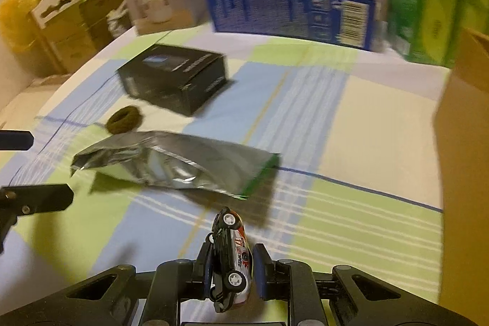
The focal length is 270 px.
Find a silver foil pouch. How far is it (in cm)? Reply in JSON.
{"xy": [177, 169], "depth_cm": 19.8}
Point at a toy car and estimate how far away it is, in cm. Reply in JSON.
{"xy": [231, 261], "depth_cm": 12.9}
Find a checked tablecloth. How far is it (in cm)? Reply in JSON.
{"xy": [358, 225], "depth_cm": 19.2}
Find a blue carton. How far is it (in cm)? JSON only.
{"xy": [290, 18], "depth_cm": 34.9}
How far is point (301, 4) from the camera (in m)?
0.322
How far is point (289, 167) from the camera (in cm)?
23.3
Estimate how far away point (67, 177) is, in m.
0.271
